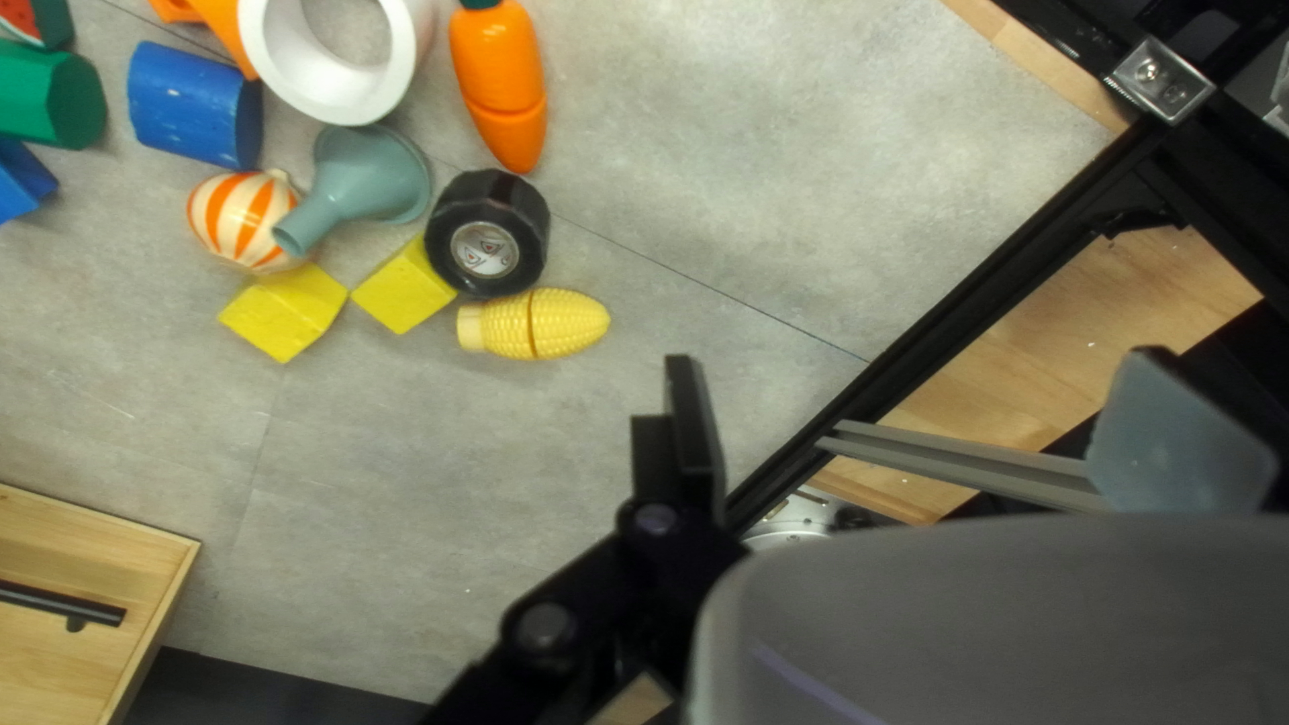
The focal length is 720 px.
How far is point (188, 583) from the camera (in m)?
0.608
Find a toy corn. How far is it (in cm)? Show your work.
Pixel: (535, 323)
Endpoints: (456, 323), (609, 323)
Size in pixels = 609 - 456 = 153 px
Actual size ~ 7.9 cm
Depth = focal length * actual size / size in pixels = 720 * 7.9 / 153 = 37.2 cm
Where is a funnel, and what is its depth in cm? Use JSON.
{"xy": [359, 180], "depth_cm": 32.0}
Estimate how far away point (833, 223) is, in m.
0.354
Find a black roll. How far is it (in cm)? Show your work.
Pixel: (489, 232)
Endpoints: (430, 217), (546, 248)
Size in pixels = sqrt((546 - 430)**2 + (248 - 217)**2) = 120 px
Actual size ~ 5.3 cm
Depth = focal length * actual size / size in pixels = 720 * 5.3 / 120 = 31.8 cm
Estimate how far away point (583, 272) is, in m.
0.378
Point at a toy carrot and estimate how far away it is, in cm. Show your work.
Pixel: (502, 86)
Endpoints: (462, 95), (543, 78)
Size in pixels = sqrt((543 - 462)**2 + (95 - 78)**2) = 83 px
Actual size ~ 3.3 cm
Depth = focal length * actual size / size in pixels = 720 * 3.3 / 83 = 28.6 cm
